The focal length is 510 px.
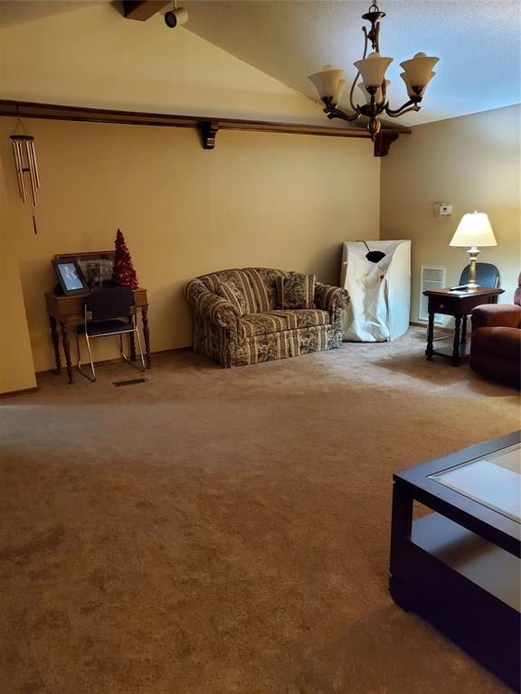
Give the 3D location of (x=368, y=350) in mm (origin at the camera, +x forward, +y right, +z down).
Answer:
(5301, 1116, 33)

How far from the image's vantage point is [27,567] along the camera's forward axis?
208cm

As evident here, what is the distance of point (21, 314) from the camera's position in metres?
4.14

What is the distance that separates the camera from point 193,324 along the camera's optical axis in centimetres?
544

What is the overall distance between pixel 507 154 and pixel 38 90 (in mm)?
4297

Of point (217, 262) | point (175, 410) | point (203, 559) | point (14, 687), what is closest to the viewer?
point (14, 687)

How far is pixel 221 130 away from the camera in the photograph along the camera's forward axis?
17.2ft

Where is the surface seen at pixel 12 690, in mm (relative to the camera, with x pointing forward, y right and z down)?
(1537, -743, 1030)

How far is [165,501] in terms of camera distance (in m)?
2.55

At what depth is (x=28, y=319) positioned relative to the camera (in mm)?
4570

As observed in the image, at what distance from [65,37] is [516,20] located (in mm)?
3512

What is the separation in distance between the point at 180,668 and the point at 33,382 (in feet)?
10.6

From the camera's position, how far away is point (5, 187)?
4.20 metres

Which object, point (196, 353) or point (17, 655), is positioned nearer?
point (17, 655)

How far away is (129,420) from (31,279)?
1.83 m

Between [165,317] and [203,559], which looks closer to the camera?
[203,559]

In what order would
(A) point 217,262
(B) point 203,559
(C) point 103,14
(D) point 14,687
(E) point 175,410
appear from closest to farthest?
(D) point 14,687
(B) point 203,559
(E) point 175,410
(C) point 103,14
(A) point 217,262

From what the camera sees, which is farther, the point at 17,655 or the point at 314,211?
the point at 314,211

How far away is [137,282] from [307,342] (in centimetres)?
177

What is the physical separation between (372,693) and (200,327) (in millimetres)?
4012

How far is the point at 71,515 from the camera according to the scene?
2.45 metres

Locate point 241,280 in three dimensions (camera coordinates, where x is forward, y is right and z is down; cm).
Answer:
(540, -19, -70)

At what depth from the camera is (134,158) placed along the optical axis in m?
4.86
